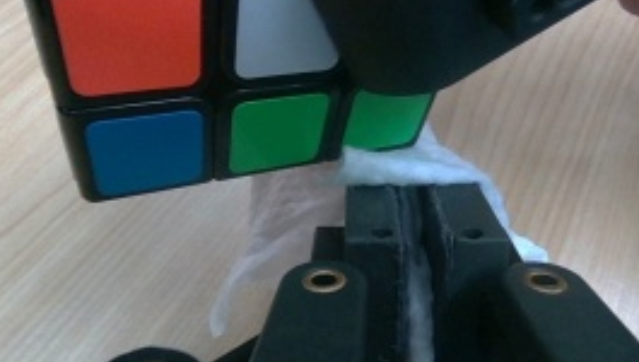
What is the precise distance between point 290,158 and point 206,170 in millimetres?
12

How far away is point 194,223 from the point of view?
0.184 metres

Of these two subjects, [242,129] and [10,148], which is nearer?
[242,129]

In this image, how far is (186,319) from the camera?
0.167 m

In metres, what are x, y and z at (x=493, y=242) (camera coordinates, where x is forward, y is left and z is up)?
(0.085, -0.029, -0.010)

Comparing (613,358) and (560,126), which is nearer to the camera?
(613,358)

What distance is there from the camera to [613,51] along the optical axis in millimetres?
243

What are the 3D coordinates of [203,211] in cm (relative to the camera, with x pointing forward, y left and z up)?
(18.6, 4.0, -1.1)

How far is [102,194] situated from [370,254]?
0.144 feet

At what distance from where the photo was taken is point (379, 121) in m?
0.073

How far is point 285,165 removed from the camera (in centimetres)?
7.4

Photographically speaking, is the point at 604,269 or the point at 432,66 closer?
the point at 432,66

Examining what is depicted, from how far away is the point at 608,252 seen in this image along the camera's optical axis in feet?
0.616

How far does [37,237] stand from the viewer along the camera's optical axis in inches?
7.02

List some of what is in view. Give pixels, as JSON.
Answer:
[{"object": "white wipe", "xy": [391, 167]}]

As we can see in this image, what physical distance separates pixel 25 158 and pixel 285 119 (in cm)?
16.2

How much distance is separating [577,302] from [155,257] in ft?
0.452

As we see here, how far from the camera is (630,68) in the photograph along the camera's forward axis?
0.237 meters
